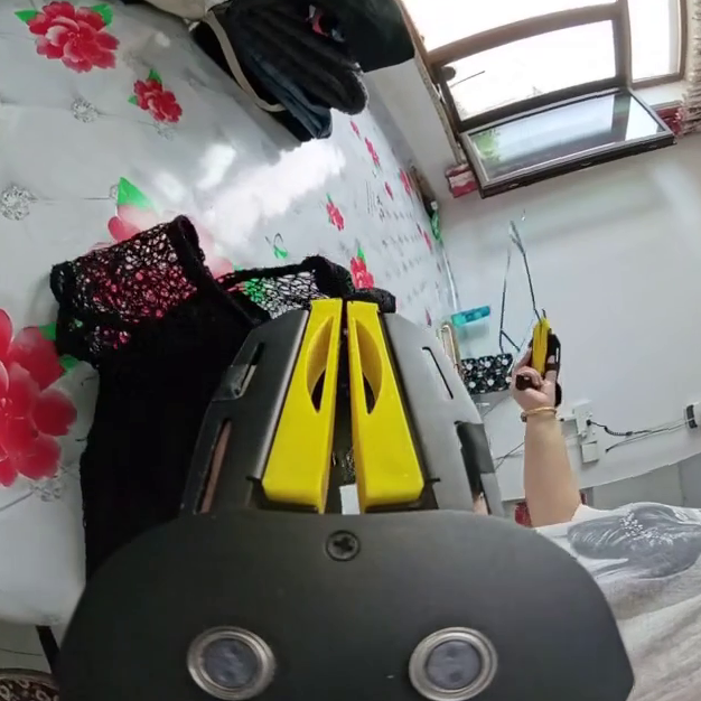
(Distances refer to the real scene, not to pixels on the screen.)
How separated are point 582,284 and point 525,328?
44.2cm

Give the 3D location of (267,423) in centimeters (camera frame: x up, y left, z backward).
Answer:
(-1.8, 2.1, -7.6)

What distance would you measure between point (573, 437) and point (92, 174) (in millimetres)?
1931

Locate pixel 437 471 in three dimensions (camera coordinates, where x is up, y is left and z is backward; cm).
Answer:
(-2.8, -2.0, -6.9)

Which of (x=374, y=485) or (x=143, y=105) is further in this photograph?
(x=143, y=105)

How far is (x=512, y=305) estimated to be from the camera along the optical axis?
5.660 ft

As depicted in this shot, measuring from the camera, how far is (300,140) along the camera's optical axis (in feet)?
1.990

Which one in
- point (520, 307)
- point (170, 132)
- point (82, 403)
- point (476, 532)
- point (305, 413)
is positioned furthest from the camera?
point (520, 307)

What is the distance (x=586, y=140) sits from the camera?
149.4 centimetres

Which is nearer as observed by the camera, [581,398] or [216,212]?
[216,212]

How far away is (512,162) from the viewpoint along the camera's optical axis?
1.716 m

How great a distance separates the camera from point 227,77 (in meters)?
0.406

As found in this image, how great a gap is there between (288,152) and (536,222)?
1822 millimetres

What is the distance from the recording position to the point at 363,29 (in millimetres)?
333

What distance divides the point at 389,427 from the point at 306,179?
65.4cm

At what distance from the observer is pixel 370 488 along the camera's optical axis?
6.6 cm

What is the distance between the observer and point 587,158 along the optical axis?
4.359 feet
